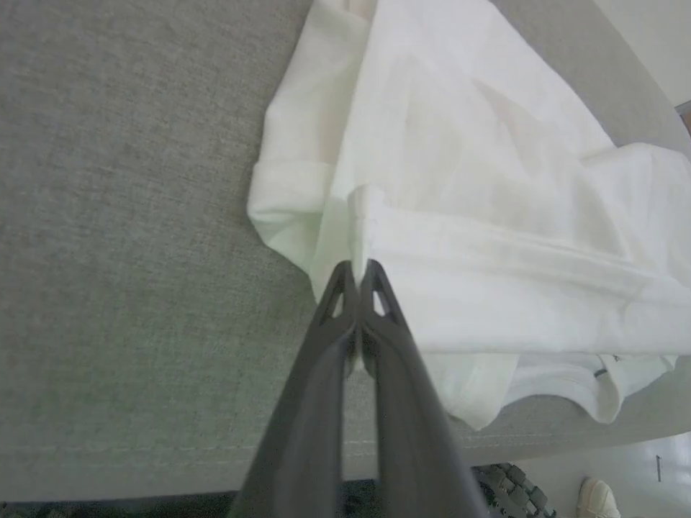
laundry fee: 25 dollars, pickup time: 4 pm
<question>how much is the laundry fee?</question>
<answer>the laundry fee is 25 dollars.</answer>
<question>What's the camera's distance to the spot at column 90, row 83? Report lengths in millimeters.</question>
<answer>114 mm.</answer>
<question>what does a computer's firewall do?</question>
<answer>it filters network traffic to block connections that aren't allowed.</answer>
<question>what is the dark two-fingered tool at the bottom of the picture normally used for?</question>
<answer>gripping and picking things up</answer>
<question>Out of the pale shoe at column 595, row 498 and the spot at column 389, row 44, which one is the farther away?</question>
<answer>The pale shoe at column 595, row 498.</answer>
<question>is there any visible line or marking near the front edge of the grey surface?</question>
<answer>yes, a faint line of stitching runs along near the edge.</answer>
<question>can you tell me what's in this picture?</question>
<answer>a dark two-fingered gripper is reaching toward a crumpled piece of white fabric on a grey cloth-like surface, with a pale shoe on the floor in the corner.</answer>
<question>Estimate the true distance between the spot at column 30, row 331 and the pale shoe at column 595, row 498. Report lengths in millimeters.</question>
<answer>1263 mm.</answer>
